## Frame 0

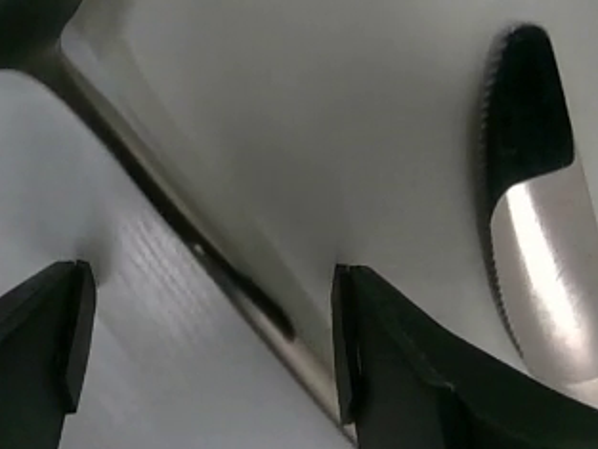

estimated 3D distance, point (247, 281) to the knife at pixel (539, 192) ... 5.9 centimetres
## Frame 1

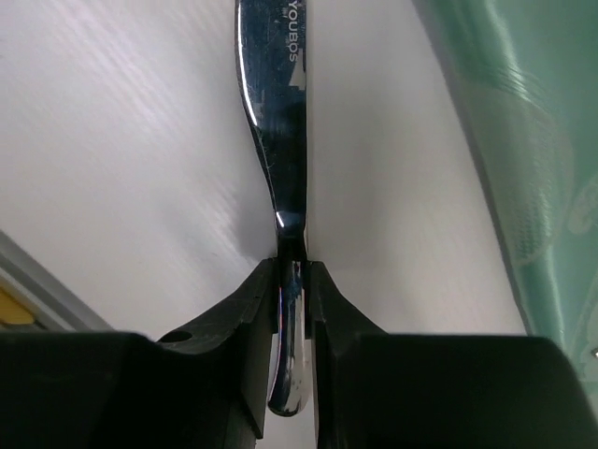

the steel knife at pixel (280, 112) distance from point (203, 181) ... 4.1 centimetres
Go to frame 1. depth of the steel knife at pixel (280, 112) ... 11.3 centimetres
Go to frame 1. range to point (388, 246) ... 14.8 centimetres
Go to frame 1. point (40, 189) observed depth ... 13.4 centimetres
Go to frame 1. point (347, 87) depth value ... 11.9 centimetres
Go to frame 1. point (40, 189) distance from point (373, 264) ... 13.1 centimetres
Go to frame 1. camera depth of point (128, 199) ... 13.6 centimetres
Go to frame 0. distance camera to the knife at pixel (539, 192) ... 14.5 centimetres
